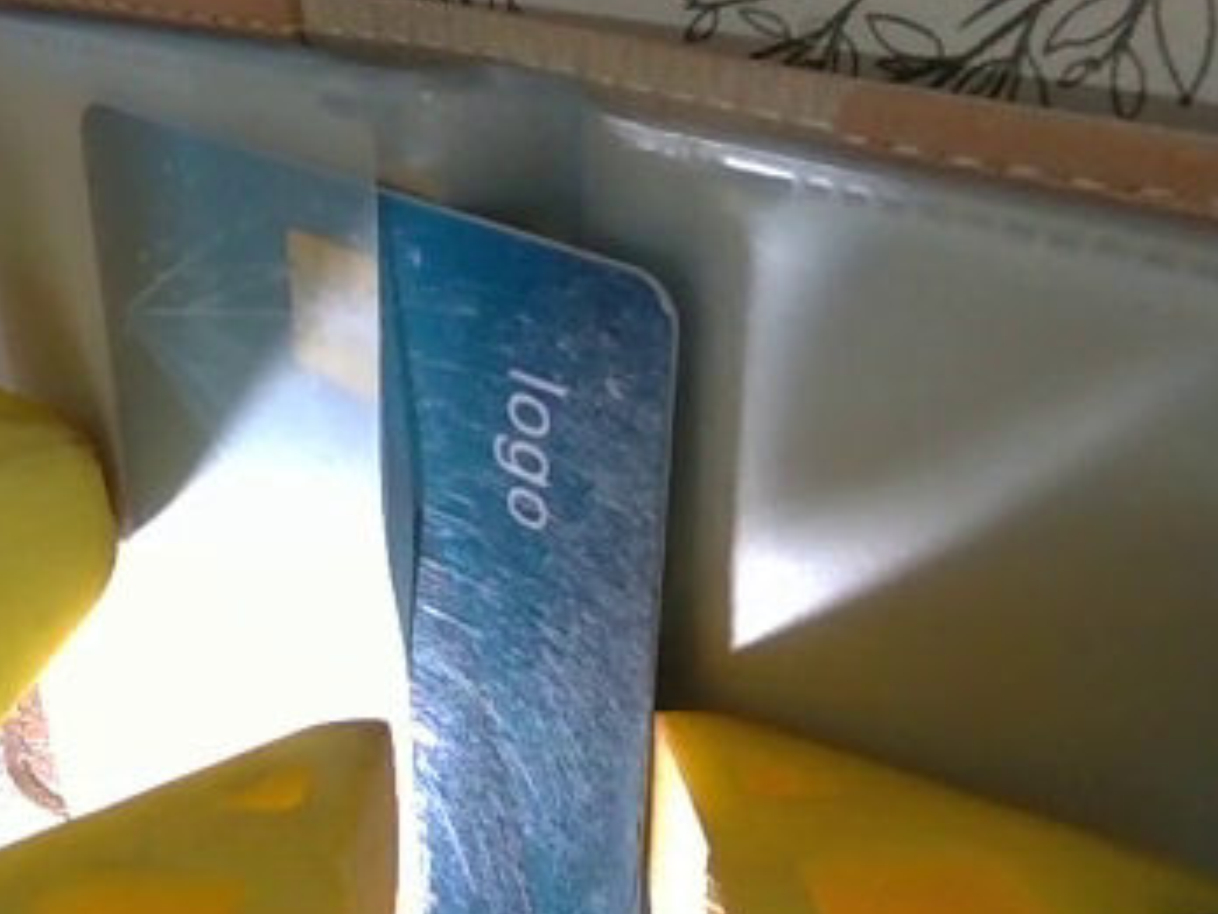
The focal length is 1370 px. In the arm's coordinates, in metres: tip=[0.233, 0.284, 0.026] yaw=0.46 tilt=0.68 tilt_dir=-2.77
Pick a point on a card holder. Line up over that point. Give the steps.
Card holder: at (1132, 509)
Going straight down, the gripper lands at: (565, 745)
Gap right in the picture ~ 0.032 m
Gap up in the picture ~ 0.029 m
Picture right, in the arm's axes = (cos(yaw), sin(yaw)) = (cos(0.46), sin(0.46)) = (0.896, 0.444)
Picture up, in the arm's axes = (-sin(yaw), cos(yaw)) = (-0.444, 0.896)
Move = gap right * picture right + gap up * picture up = 0.032 * (0.896, 0.444) + 0.029 * (-0.444, 0.896) = (0.016, 0.040) m
Target = tip + move = (0.233, 0.284) + (0.016, 0.040) = (0.249, 0.324) m
Length of the move = sqrt(0.016**2 + 0.040**2) = 0.043 m
Already lined up (within 0.02 m)? 0.043 >= 0.02, so no
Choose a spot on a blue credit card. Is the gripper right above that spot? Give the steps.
Blue credit card: at (516, 478)
Going straight down, the gripper lands at: (565, 745)
Gap right in the picture ~ -0.004 m
Gap up in the picture ~ 0.021 m
Picture right, in the arm's axes = (cos(yaw), sin(yaw)) = (cos(0.46), sin(0.46)) = (0.896, 0.444)
Picture up, in the arm's axes = (-sin(yaw), cos(yaw)) = (-0.444, 0.896)
Move = gap right * picture right + gap up * picture up = -0.004 * (0.896, 0.444) + 0.021 * (-0.444, 0.896) = (-0.013, 0.017) m
Target = tip + move = (0.233, 0.284) + (-0.013, 0.017) = (0.220, 0.301) m
Length of the move = sqrt((-0.013)**2 + 0.017**2) = 0.021 m
Lined up (within 0.02 m)? 0.021 >= 0.02, so no
